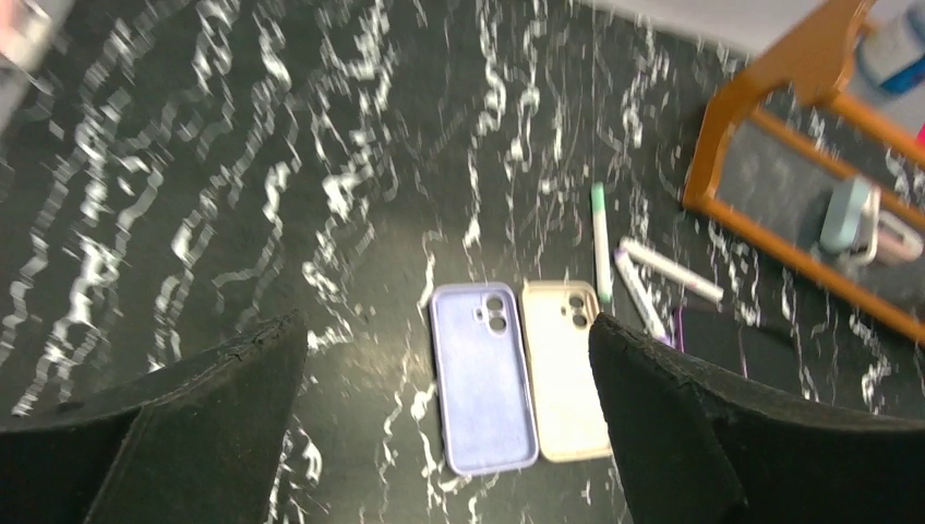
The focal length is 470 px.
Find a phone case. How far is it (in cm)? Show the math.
Location: (490, 426)
Opposite edges: (471, 284), (494, 472)
Size in pixels = √((494 - 471)² + (472 - 284)²) = 189 px
Physical size ≈ 15.5 cm
Depth = focal length · physical size / size in pixels = 470 · 15.5 / 189 = 38.5 cm
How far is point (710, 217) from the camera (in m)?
0.529
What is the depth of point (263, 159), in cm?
40.5
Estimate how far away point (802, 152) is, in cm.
58.5
